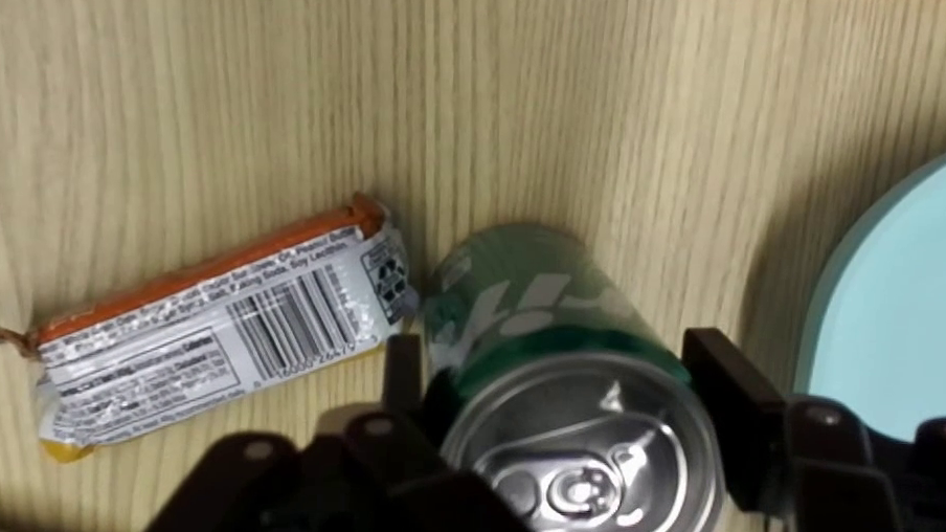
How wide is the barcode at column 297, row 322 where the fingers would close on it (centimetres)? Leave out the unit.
3.1
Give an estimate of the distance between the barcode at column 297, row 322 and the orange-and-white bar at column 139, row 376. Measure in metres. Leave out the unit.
0.048
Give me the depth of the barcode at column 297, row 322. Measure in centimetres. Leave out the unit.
21.0
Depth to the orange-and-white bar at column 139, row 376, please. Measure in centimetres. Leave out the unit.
21.5
